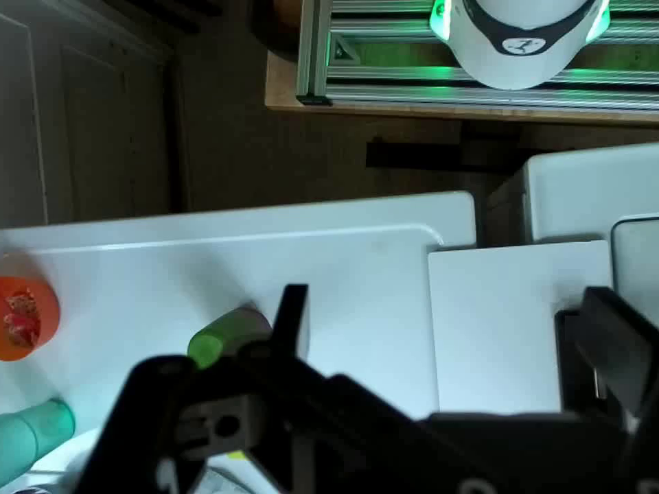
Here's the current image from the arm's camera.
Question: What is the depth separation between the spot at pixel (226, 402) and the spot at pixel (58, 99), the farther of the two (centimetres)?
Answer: 106.5

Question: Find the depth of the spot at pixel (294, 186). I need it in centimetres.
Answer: 163.8

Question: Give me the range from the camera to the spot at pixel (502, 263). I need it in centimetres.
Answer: 58.1

